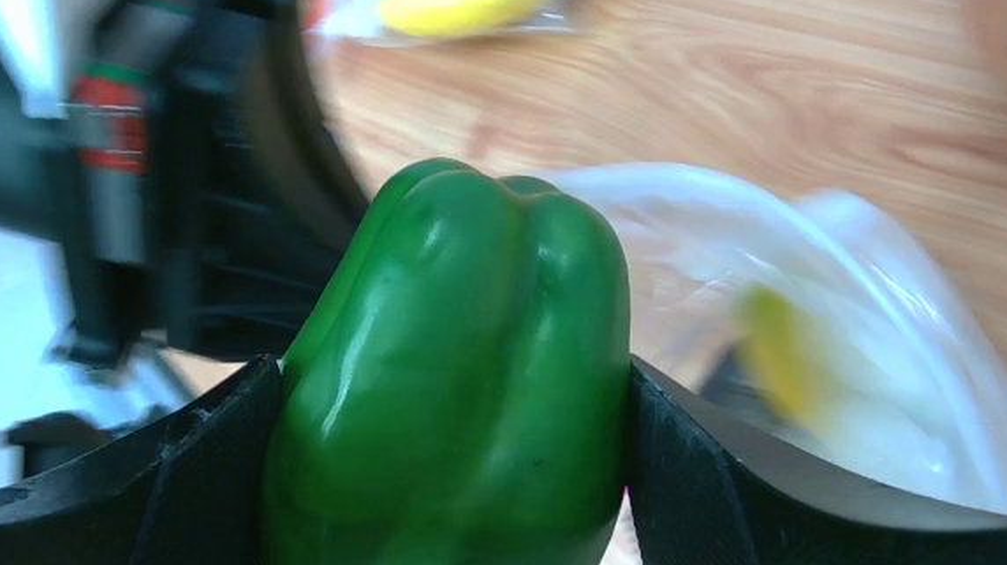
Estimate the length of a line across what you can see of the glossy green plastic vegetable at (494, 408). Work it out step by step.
True size ≈ 6.0 cm
Edge pixels: (286, 397), (622, 415)
Size in pixels = √((622 - 286)² + (415 - 397)²) = 336 px
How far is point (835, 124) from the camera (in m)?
0.331
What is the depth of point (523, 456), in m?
0.114
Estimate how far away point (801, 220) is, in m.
0.323
